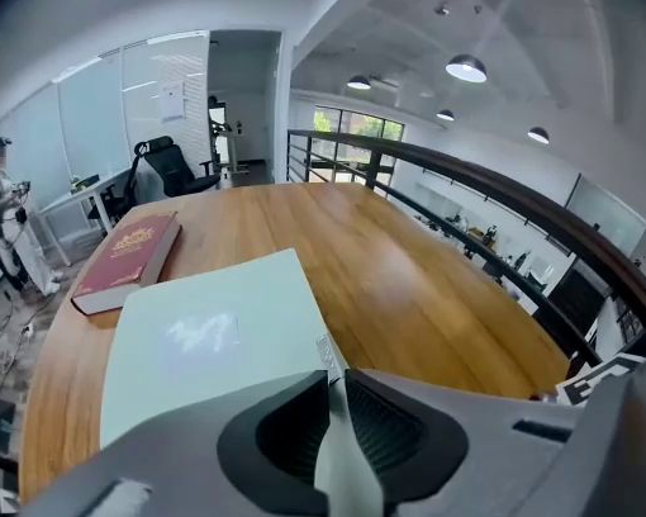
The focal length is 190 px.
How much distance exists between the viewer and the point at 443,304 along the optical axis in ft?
0.99

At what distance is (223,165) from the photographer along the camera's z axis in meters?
4.30

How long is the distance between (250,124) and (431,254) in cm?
567.7

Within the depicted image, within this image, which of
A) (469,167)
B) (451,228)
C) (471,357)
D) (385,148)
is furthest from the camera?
(385,148)

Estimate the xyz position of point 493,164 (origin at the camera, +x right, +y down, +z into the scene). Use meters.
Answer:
(4.900, -2.938, 4.163)

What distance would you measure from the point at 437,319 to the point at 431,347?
6.0 cm

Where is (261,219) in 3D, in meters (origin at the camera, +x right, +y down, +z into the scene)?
(-0.165, -0.105, 0.505)

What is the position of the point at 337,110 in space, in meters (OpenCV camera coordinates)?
(0.358, -4.371, 4.964)

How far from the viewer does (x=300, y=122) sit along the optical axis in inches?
189.06

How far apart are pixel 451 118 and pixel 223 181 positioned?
6.22 metres

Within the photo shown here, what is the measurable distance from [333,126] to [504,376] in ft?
21.49

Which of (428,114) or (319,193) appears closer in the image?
(319,193)

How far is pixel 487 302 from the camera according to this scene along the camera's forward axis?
0.31 metres

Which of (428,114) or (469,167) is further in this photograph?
(428,114)

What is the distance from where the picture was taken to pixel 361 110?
4958mm

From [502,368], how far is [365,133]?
7.06 meters

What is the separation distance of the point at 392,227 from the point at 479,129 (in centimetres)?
688.2

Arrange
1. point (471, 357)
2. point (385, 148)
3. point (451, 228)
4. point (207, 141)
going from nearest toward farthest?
point (471, 357)
point (451, 228)
point (385, 148)
point (207, 141)

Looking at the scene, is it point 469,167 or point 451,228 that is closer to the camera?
point 469,167

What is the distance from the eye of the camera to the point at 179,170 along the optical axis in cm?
170.3

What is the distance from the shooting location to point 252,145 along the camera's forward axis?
4684 millimetres

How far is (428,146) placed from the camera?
5995mm

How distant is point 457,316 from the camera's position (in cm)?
28.2
